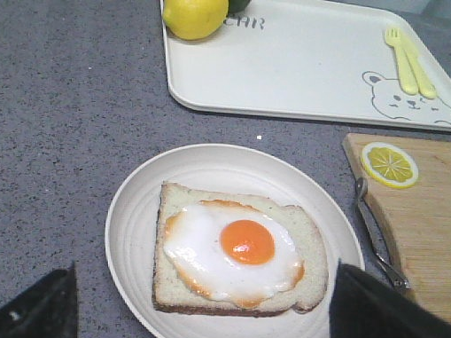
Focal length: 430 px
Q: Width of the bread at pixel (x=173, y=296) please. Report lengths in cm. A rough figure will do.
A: 13
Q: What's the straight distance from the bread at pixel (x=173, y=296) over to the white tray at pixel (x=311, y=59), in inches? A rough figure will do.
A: 15
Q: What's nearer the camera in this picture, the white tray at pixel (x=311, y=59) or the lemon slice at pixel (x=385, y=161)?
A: lemon slice
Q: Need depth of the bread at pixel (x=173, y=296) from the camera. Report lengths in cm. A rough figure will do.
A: 29
